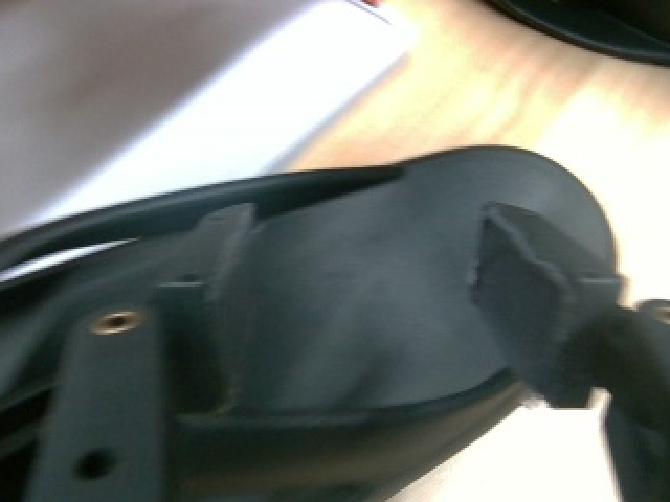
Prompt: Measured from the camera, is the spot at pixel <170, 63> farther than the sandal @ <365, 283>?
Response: Yes

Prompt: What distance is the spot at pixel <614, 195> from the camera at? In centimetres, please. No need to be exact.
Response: 20 cm

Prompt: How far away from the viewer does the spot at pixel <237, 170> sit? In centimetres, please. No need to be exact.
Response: 20 cm

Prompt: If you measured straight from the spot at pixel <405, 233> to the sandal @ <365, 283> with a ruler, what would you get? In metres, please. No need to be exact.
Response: 0.03 m

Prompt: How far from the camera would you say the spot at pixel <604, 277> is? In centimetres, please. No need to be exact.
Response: 8 cm

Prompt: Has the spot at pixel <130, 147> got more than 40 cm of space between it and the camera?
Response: No

